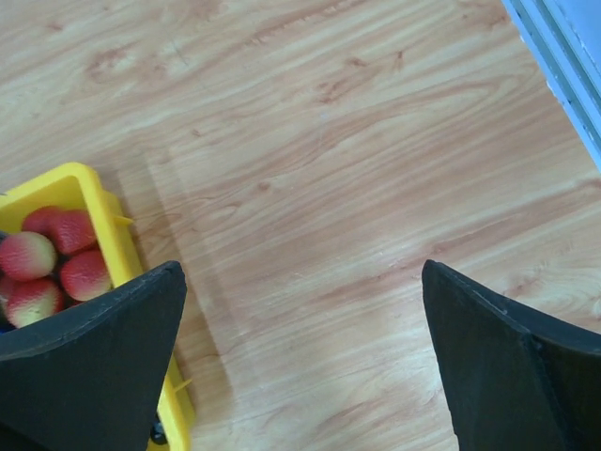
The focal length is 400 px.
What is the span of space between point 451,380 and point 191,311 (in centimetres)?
27.7

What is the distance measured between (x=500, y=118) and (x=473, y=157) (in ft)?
0.135

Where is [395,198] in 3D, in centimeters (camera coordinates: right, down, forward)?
(8.2, -2.3, 34.6)

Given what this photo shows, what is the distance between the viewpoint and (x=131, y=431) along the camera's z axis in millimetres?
106

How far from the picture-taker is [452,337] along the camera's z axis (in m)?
0.119

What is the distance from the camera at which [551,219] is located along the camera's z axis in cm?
32.8

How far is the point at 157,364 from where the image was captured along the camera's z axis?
4.84 inches

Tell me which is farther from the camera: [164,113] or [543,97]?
[164,113]

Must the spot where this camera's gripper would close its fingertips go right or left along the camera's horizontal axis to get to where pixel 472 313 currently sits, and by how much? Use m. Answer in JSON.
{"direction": "right", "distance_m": 0.049}

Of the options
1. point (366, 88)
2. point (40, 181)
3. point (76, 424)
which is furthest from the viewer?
point (366, 88)

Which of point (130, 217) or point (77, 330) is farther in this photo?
point (130, 217)

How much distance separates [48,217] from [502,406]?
13.41 inches

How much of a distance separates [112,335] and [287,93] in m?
0.314

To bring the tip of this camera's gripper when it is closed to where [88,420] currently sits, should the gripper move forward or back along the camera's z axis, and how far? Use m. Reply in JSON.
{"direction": "back", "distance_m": 0.065}

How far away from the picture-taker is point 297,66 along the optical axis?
372 millimetres

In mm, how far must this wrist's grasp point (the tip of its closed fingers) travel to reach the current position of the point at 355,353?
211

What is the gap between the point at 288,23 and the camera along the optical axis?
379 millimetres

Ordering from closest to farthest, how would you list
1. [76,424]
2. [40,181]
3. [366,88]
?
[76,424]
[40,181]
[366,88]

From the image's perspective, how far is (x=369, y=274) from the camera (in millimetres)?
341

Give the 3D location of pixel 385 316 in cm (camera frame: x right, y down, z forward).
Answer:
(7.1, 7.5, 33.5)

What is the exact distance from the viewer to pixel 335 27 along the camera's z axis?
0.372 meters

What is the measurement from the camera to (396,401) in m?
0.325

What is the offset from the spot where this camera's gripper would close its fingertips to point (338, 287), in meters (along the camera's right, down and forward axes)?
(0.037, 0.035, 0.194)

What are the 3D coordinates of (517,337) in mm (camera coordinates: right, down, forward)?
(45, 23, 82)

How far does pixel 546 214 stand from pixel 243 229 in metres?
0.255

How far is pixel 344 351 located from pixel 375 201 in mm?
130

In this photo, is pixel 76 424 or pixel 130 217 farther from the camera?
pixel 130 217
